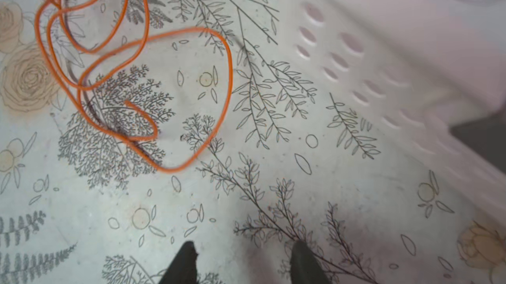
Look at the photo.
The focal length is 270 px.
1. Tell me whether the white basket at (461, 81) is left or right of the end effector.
Right.
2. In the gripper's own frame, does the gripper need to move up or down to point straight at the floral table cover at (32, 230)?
Down.
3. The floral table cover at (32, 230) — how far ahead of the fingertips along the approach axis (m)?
0.032 m.
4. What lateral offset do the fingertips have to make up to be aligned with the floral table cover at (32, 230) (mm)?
Left 104 mm.
